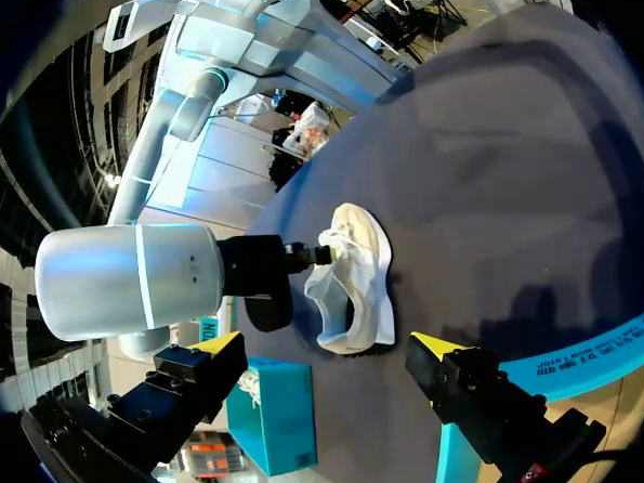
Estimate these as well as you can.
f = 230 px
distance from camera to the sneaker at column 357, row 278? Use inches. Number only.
13.5

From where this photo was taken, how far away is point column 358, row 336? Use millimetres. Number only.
315

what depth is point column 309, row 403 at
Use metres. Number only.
0.458

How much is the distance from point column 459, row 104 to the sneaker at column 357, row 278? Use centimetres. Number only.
37.9

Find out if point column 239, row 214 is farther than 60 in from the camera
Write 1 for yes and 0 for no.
1

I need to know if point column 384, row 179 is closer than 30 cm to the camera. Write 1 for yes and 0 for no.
0

